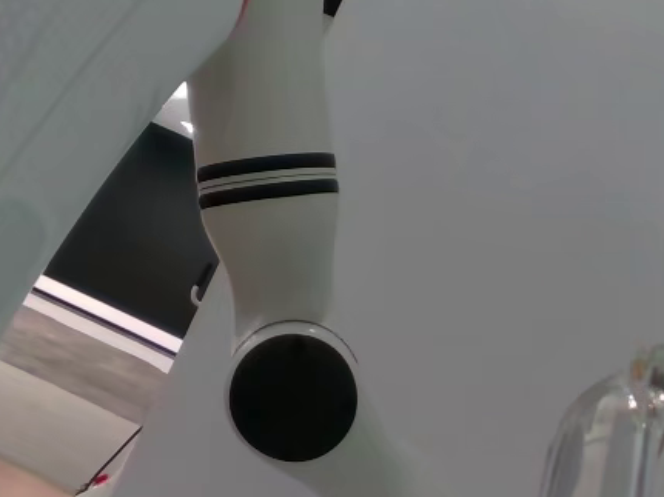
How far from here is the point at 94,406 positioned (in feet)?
15.622

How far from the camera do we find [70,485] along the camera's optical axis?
389.4 centimetres

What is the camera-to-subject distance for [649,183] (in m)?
0.750

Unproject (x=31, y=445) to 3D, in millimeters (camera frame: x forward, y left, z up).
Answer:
(4130, 1319, -868)

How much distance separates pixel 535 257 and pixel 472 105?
0.456 ft

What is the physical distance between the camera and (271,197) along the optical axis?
415 millimetres

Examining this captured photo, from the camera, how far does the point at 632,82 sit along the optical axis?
2.506ft

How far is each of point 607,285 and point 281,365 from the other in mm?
413

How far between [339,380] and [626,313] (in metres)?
0.399

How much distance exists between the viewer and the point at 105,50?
0.276 m

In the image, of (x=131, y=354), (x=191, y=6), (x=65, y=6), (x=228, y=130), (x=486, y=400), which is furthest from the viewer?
(x=131, y=354)

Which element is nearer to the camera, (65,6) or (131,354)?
(65,6)

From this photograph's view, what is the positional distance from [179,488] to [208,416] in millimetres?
65

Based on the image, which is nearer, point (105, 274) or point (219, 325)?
point (219, 325)

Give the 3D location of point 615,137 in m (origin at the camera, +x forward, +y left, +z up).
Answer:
(0.760, -0.230, 0.090)

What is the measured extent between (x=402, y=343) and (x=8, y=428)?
3.827m

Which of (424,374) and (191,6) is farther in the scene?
(424,374)

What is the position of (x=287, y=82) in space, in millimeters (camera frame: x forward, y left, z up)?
(412, 20, 73)

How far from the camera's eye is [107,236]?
4835 millimetres

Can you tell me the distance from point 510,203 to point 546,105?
0.286ft

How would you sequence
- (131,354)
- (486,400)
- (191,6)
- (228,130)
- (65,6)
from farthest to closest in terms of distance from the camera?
1. (131,354)
2. (486,400)
3. (228,130)
4. (191,6)
5. (65,6)

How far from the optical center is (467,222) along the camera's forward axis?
0.770 m

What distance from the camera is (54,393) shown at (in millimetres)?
4746
